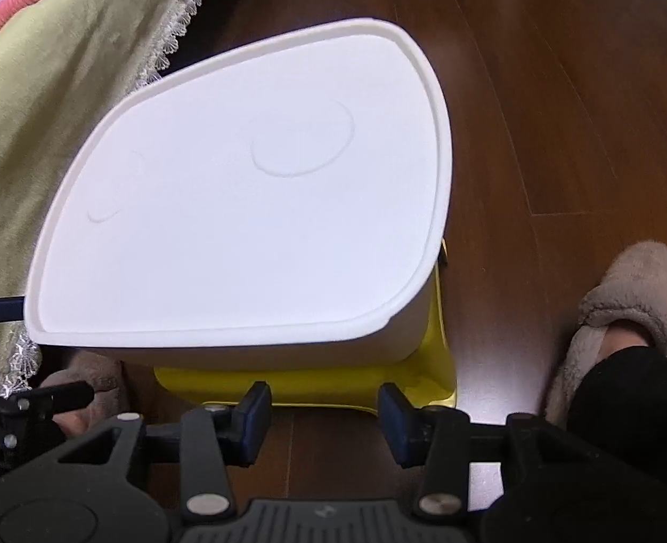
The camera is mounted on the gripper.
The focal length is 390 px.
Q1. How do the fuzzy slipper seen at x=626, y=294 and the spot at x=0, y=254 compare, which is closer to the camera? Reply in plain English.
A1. The fuzzy slipper seen at x=626, y=294 is nearer.

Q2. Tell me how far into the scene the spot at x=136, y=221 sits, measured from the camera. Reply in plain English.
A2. The spot at x=136, y=221 sits about 22.9 cm away.

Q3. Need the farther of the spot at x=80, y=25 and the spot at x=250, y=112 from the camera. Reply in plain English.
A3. My answer is the spot at x=80, y=25.

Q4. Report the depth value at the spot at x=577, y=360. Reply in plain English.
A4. It's 28.9 cm away.

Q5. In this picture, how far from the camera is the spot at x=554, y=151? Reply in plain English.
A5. It's about 48.6 cm away.

